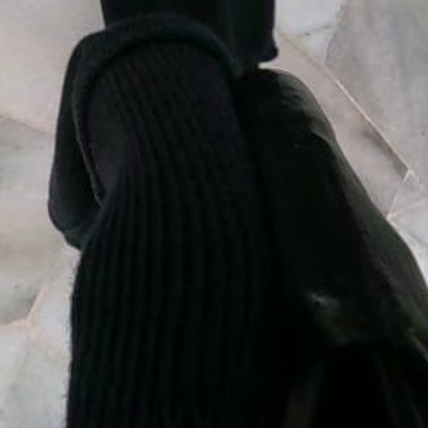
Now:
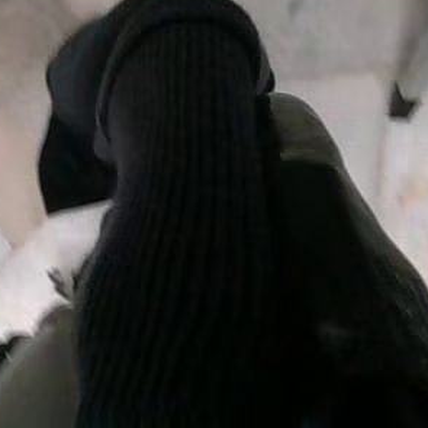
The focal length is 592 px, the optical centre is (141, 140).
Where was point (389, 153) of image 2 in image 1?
out of view
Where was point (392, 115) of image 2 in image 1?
out of view
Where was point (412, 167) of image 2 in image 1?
out of view
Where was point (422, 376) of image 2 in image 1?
on the gripper
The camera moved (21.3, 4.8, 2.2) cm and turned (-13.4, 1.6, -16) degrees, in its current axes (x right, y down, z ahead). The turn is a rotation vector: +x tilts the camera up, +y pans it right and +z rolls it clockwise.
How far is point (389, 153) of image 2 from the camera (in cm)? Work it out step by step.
Same point in image 1: out of view, so can't triangulate
Estimated depth ≈ 62.1 cm
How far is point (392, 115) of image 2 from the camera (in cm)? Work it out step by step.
Same point in image 1: out of view, so can't triangulate
Estimated depth ≈ 62.0 cm
